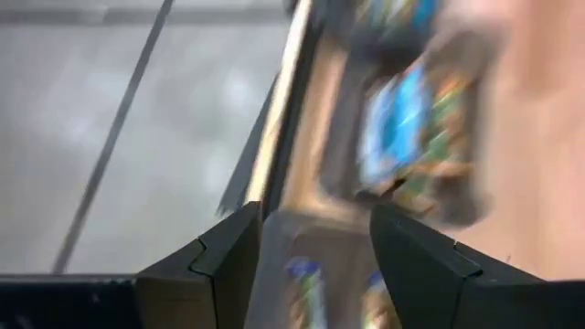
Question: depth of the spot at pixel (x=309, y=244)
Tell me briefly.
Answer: Looks like 1.1 ft.

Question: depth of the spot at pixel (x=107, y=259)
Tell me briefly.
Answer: Looks like 5.0 ft.

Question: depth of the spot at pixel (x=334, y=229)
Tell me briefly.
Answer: Looks like 1.1 ft.

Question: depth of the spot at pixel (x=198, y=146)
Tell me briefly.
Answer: Looks like 5.2 ft.

